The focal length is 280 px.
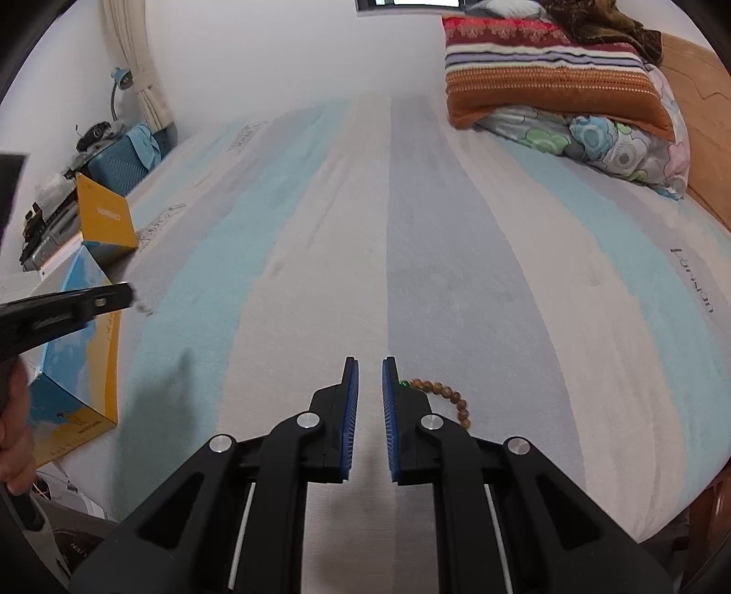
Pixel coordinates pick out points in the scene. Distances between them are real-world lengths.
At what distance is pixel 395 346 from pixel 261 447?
168mm

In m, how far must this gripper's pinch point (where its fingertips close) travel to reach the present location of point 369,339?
0.108

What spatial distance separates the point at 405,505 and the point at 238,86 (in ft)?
4.509

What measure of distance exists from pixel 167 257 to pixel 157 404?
0.267 meters

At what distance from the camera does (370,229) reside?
0.352 m

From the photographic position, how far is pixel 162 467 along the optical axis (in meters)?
0.147

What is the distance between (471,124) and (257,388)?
2.683ft

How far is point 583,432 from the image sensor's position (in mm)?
153

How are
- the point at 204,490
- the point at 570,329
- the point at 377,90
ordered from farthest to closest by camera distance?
the point at 377,90
the point at 570,329
the point at 204,490

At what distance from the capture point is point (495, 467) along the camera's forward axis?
0.063 metres

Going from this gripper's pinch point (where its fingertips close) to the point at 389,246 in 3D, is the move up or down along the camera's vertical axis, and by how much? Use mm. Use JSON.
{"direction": "up", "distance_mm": 95}

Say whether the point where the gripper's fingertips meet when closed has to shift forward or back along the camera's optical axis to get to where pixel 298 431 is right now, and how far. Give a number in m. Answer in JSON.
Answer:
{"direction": "back", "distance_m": 0.057}

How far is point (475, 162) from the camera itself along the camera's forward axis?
0.500m

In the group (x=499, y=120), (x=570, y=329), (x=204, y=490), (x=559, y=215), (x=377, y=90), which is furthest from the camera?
(x=377, y=90)

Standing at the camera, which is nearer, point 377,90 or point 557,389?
point 557,389

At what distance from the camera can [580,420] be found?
0.525 feet

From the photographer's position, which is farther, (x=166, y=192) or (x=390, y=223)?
(x=166, y=192)

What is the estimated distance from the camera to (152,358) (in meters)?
0.223

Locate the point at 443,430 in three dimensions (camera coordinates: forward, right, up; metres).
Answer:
(0.074, 0.021, -0.039)

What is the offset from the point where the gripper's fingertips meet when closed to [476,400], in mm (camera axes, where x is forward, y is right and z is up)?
(60, 77, -41)

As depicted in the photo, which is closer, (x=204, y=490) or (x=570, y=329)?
(x=204, y=490)

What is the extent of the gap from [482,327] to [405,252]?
125 mm

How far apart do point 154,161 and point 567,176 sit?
1515 mm

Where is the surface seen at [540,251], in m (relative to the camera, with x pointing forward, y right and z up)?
(0.292, 0.204, 0.054)

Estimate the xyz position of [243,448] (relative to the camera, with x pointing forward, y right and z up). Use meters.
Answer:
(0.070, -0.039, -0.046)

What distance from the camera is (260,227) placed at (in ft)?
1.274

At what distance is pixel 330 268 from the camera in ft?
1.002
